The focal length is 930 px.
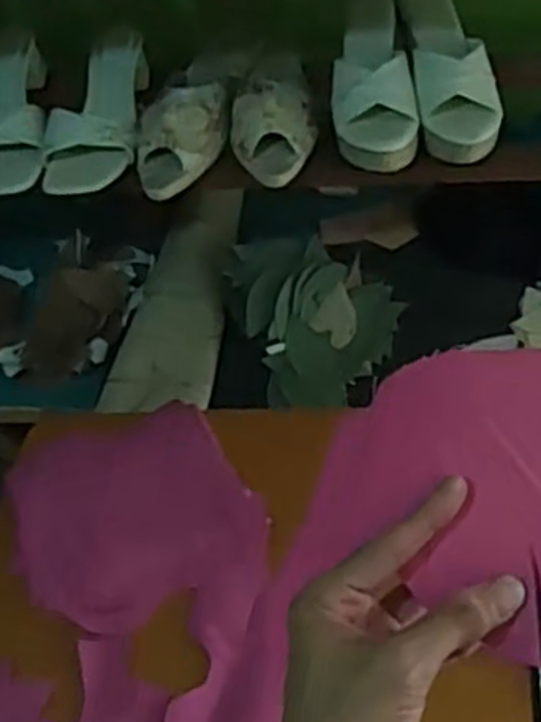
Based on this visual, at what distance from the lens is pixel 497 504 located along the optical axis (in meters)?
0.42

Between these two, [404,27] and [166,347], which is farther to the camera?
[166,347]

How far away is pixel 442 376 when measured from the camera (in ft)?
1.51

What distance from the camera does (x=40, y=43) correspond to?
1048 millimetres

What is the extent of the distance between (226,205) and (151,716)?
0.66 metres

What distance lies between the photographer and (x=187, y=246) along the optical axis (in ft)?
3.63

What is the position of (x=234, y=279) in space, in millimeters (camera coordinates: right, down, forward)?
(-41, -96, 1083)

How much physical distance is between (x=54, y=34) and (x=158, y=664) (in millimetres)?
691

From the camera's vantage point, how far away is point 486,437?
436mm

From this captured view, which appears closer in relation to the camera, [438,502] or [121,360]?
[438,502]

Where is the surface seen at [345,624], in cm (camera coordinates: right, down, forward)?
(3.2, 11.2, 39.6)

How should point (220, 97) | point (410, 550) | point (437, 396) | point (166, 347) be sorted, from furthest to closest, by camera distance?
point (166, 347) > point (220, 97) > point (437, 396) > point (410, 550)

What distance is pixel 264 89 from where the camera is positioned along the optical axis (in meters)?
0.91

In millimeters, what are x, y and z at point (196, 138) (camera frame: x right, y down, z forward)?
(-73, -221, 919)

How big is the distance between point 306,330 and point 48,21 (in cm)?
45.1

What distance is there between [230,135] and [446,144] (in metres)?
0.22

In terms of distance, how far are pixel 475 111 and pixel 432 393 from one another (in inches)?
20.51

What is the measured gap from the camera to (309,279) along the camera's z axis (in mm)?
1088

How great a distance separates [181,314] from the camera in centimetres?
107.1

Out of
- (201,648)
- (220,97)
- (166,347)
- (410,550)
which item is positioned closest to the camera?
(410,550)

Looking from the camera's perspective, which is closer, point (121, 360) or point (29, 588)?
point (29, 588)

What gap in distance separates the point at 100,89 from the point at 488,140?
0.42m

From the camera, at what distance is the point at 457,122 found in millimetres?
890
